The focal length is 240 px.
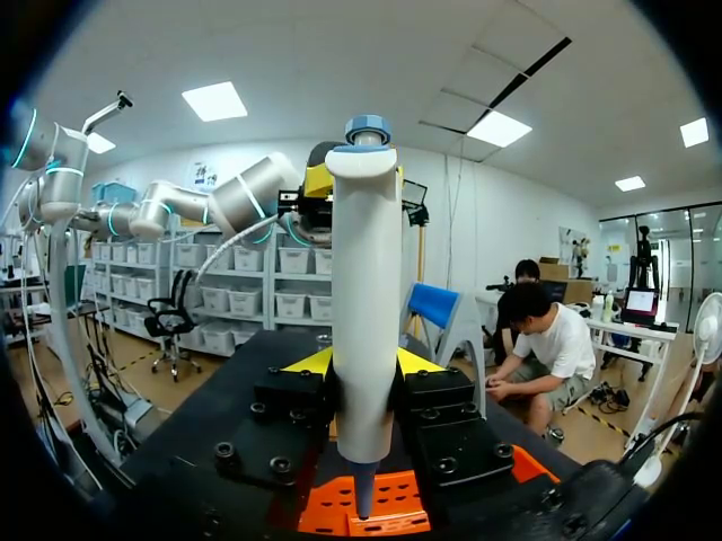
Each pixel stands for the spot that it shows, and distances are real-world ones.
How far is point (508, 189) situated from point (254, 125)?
11.853 ft

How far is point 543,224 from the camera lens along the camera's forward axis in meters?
3.145

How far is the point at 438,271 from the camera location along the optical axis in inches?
110.82

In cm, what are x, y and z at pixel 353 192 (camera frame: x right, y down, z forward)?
(-0.4, -2.3, 7.5)

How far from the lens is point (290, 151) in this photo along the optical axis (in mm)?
2613

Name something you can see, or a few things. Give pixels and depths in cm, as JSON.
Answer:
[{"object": "pipette", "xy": [363, 303], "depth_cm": 7.8}]

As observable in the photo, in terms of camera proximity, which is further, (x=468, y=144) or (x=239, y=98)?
(x=468, y=144)

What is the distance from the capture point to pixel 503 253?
3.002 meters

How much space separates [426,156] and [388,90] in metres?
1.280

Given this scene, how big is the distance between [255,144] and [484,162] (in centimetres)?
318.5

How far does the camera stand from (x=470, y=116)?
1962 millimetres

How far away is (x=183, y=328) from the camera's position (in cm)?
153.7

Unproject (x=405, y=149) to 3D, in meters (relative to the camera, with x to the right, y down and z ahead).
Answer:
(0.520, -1.479, 2.818)

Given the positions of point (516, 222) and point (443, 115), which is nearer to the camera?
point (443, 115)

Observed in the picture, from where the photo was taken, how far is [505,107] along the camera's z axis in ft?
5.416

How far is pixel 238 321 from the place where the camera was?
230.7 cm

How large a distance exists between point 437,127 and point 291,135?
1.754m
